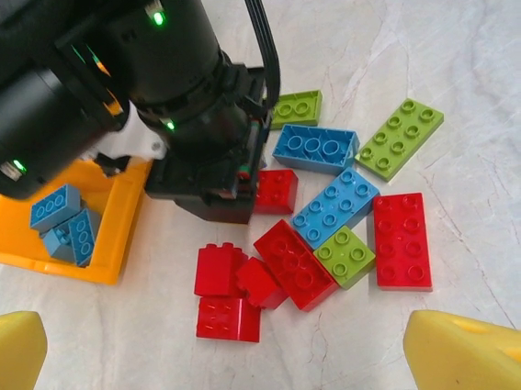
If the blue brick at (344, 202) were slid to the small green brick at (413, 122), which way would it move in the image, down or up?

Up

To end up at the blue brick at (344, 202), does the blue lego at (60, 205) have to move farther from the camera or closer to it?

Closer

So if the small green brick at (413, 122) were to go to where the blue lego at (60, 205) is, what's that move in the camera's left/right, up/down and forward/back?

Left: 329 mm; down: 67 mm; forward: 131 mm

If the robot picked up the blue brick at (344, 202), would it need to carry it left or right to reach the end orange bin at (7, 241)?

Left

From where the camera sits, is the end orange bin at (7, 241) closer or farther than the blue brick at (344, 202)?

Farther

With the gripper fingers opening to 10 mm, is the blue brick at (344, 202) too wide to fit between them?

Yes

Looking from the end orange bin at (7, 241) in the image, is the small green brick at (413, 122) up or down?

Up

